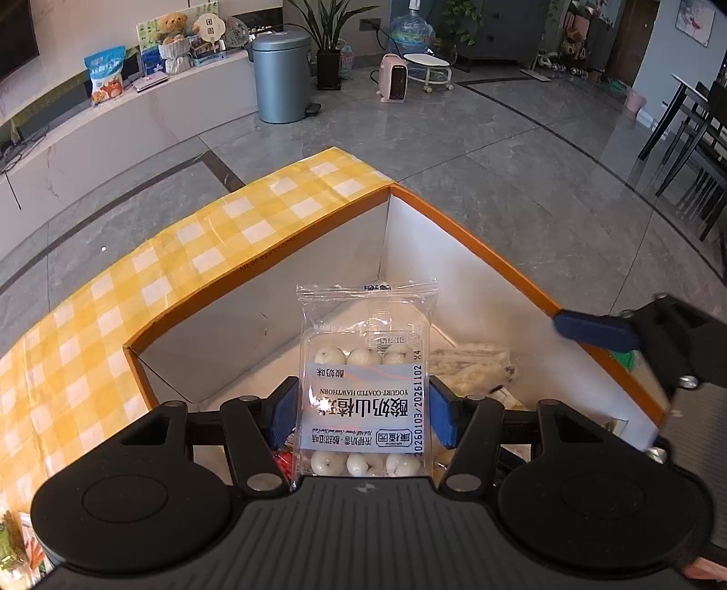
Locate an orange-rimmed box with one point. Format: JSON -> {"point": [477, 248]}
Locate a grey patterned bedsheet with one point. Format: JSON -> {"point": null}
